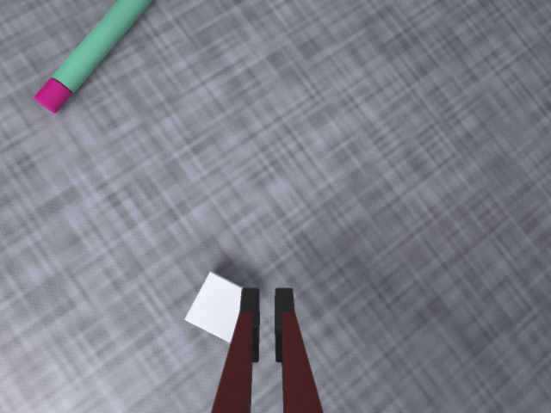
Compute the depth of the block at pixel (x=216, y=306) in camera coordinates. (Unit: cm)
18.1 cm
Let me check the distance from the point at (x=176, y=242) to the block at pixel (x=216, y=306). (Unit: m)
0.042 m
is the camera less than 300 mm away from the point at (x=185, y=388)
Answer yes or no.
Yes
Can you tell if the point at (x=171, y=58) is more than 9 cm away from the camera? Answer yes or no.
Yes
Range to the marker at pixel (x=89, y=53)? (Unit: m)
0.200 m
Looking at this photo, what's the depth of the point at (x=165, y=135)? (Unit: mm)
210 mm
